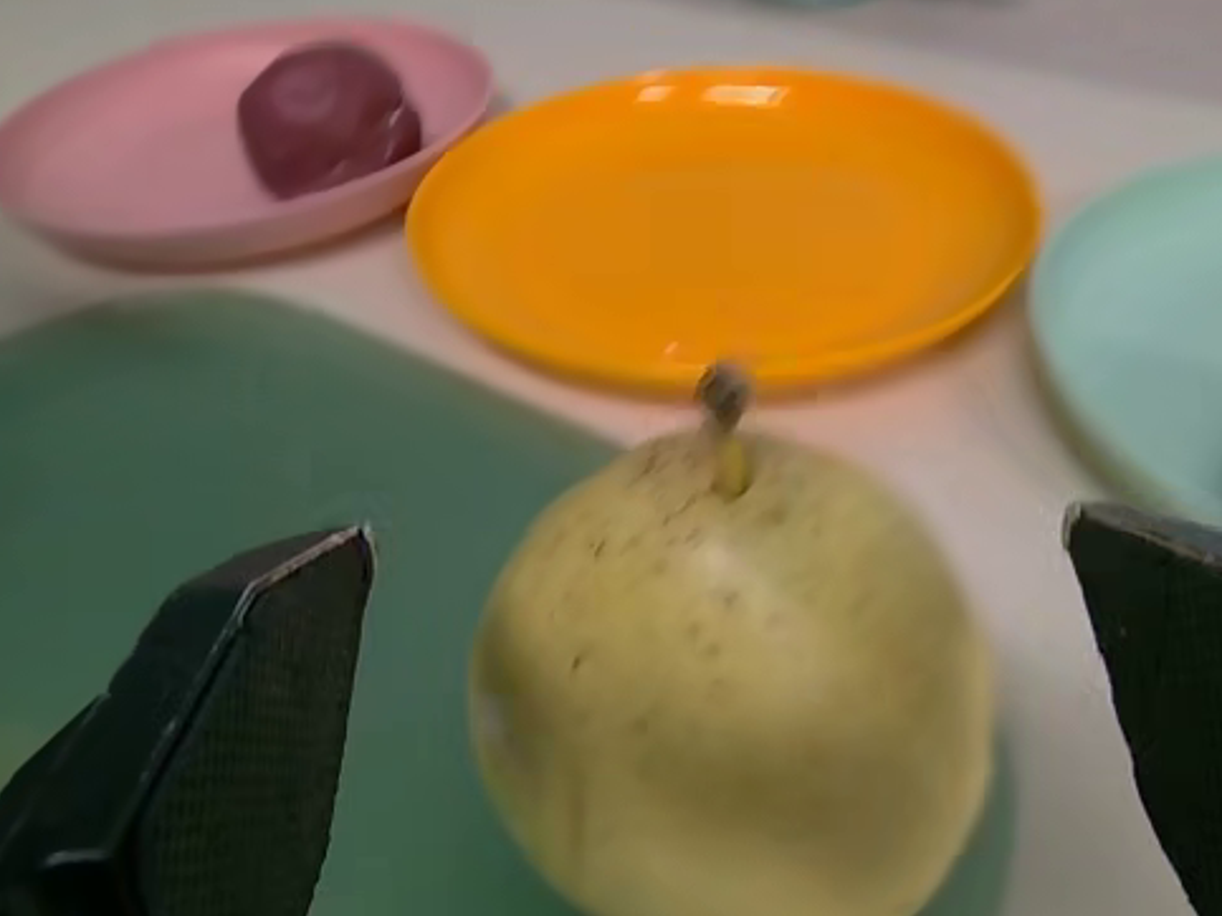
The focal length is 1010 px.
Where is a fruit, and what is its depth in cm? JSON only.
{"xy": [327, 117], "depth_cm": 33.5}
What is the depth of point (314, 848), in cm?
8.2
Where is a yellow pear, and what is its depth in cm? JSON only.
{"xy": [732, 704], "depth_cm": 10.5}
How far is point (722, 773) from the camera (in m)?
0.106
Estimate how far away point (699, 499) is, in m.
0.113
